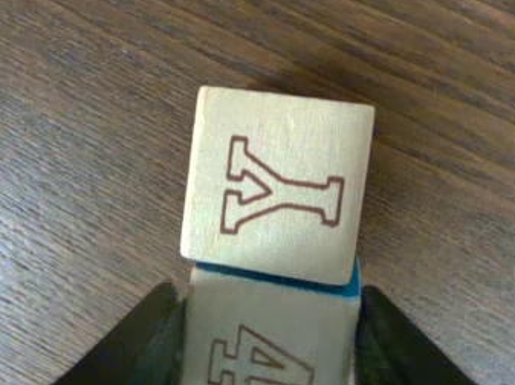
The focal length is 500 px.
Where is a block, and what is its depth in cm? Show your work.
Position in the image: (280, 147)
Edge pixels: (265, 273), (287, 97)
Size in pixels = sqrt((287 - 265)^2 + (273 - 97)^2) = 177 px
Actual size: about 3.0 cm
Distance from the camera = focal length * actual size / size in pixels = 500 * 3.0 / 177 = 8.5 cm
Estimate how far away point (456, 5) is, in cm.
10.7
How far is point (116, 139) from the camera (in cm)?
12.0
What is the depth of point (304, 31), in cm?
11.2
